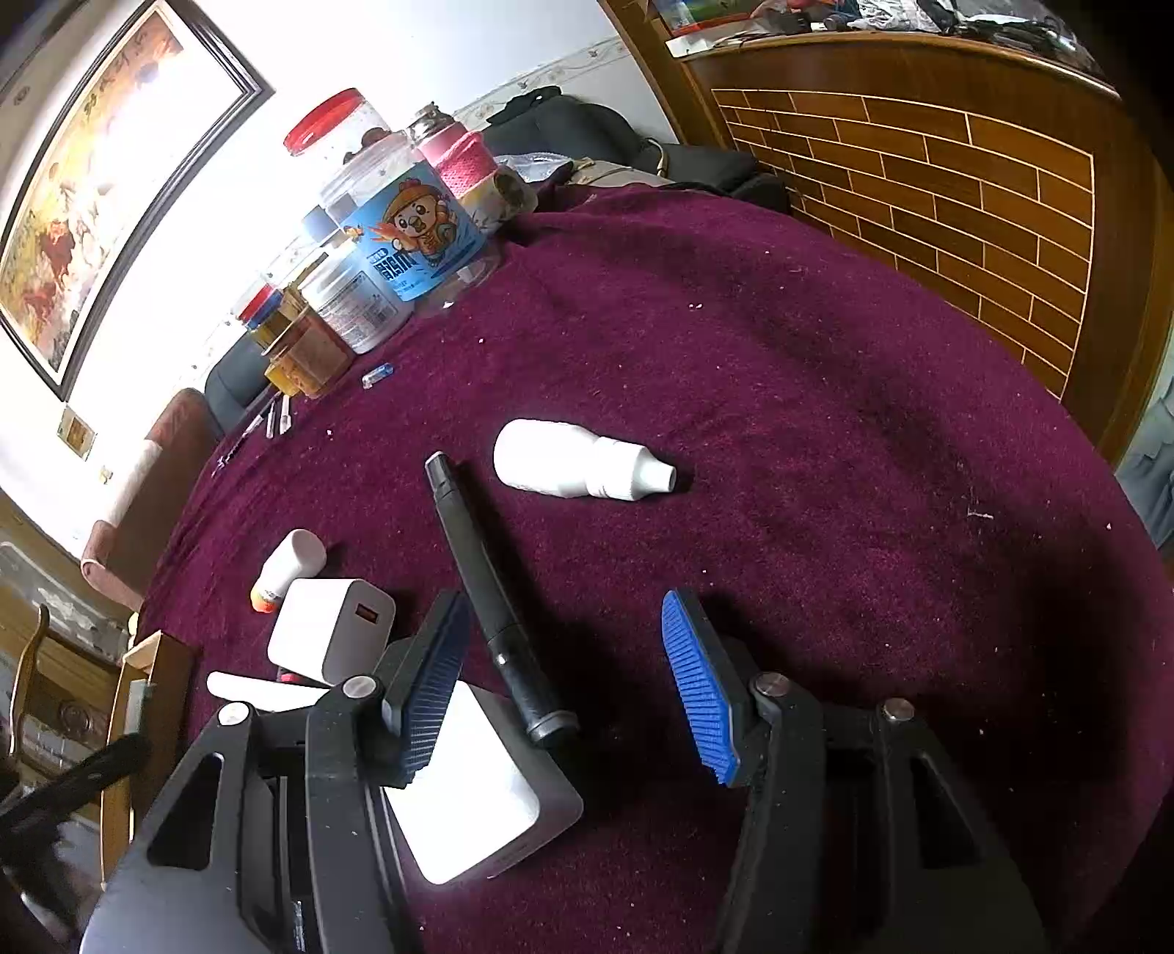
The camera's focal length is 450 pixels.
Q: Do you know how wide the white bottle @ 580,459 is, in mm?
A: 23 mm
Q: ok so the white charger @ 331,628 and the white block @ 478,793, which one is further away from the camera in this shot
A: The white charger
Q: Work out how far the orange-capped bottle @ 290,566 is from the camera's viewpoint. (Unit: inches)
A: 8 in
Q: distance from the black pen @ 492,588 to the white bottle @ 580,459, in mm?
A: 52 mm
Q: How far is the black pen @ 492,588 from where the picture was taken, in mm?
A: 146 mm
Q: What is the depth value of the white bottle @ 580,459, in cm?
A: 15 cm
